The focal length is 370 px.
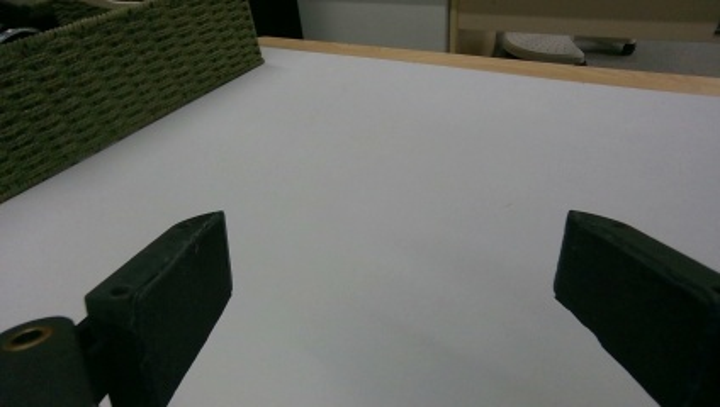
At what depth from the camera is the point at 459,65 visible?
1.641 ft

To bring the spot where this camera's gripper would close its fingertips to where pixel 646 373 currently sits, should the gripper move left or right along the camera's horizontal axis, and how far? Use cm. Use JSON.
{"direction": "right", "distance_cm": 4.9}

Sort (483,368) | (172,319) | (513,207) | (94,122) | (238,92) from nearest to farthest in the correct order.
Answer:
(172,319) < (483,368) < (513,207) < (94,122) < (238,92)

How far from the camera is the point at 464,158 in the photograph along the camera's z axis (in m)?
0.311

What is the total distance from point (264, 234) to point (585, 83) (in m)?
0.355

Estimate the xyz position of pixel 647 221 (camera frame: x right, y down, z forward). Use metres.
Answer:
(0.185, 0.012, 0.235)

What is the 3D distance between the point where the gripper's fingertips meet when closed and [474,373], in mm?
111

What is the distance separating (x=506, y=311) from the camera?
0.201m

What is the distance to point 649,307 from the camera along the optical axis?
7.3cm

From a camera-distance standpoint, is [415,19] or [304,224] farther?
[415,19]

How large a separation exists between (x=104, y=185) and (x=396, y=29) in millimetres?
1455

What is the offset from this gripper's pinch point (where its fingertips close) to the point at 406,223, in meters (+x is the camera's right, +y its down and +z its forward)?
(0.025, 0.008, 0.150)

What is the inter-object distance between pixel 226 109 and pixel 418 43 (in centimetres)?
128.2

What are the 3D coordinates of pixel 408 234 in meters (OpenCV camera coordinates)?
(0.034, 0.022, 0.254)

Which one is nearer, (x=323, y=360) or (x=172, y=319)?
(x=172, y=319)

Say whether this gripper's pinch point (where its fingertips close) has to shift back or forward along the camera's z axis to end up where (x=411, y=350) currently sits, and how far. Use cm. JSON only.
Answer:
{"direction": "forward", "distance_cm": 7.9}

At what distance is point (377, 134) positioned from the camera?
35.7 centimetres

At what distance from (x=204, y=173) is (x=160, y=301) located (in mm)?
304

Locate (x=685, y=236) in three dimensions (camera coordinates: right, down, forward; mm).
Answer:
(198, 20, 222)

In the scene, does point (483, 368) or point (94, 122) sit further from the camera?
point (94, 122)

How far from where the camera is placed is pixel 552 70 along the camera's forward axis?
0.456 metres

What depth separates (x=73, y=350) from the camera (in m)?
0.055

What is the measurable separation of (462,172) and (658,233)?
0.132 m

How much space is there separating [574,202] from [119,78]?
18.01 inches

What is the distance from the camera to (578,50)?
5.315ft

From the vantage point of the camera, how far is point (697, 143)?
28.6 cm

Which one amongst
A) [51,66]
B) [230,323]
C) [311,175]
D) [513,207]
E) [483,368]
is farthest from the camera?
[51,66]
